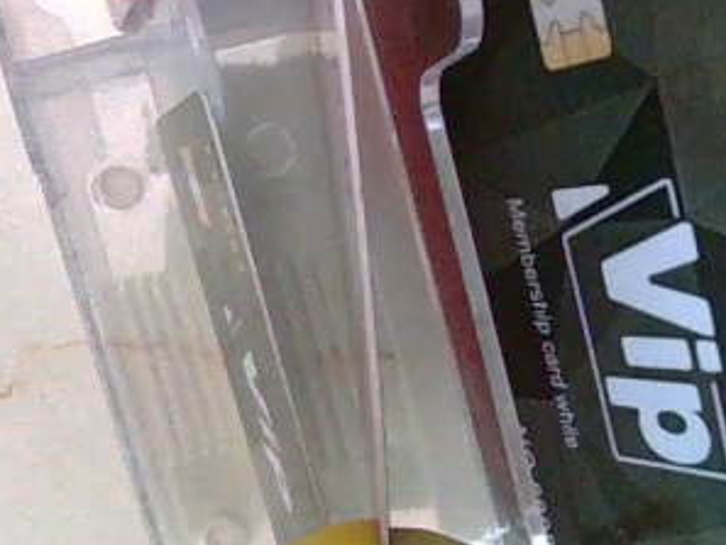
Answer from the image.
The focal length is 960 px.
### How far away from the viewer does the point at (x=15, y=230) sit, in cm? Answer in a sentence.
The depth of the point at (x=15, y=230) is 15.3 centimeters.

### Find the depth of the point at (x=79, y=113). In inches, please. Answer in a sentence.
Along the camera's viewing axis, the point at (x=79, y=113) is 5.9 inches out.

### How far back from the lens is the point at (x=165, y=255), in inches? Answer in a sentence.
The distance from the camera to the point at (x=165, y=255) is 6.0 inches.

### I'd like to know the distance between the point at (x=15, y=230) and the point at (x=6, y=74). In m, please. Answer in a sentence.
Measured in 3D, the distance from the point at (x=15, y=230) to the point at (x=6, y=74) is 0.025 meters.

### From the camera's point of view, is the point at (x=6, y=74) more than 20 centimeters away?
Nope

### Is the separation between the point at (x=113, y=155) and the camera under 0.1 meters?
Nope

